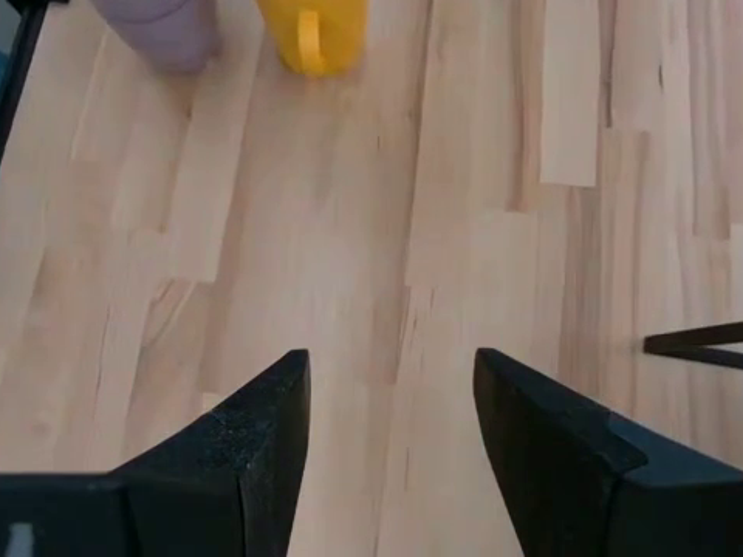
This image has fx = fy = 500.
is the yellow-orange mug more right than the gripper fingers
no
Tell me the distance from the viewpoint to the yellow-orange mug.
323 mm
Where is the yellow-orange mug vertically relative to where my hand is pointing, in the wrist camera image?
up 98 mm
